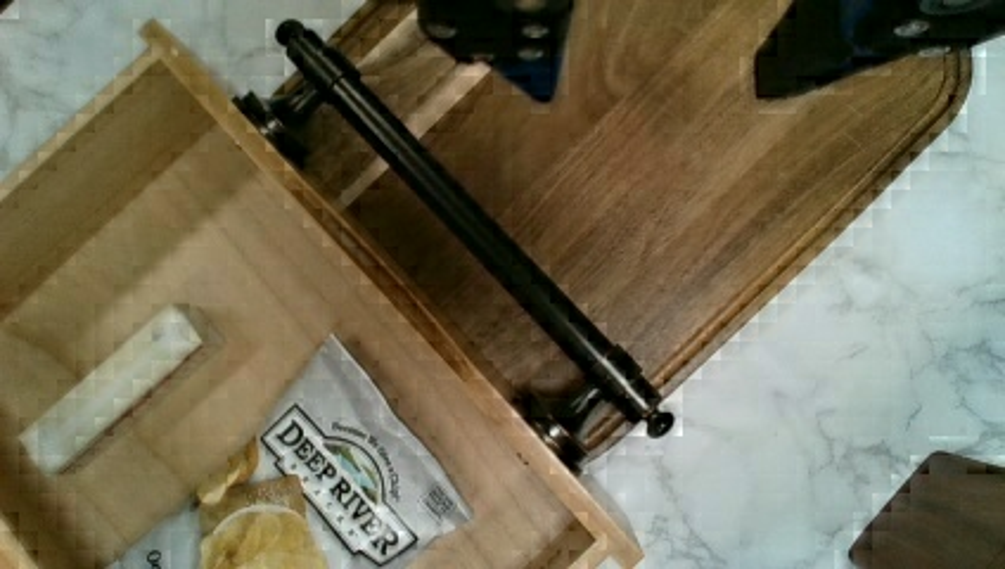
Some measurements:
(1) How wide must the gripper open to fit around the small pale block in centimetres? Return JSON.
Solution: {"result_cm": 3.1}
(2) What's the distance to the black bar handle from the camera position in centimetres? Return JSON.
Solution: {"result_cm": 38.8}
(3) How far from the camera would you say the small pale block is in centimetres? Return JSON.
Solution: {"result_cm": 41.0}
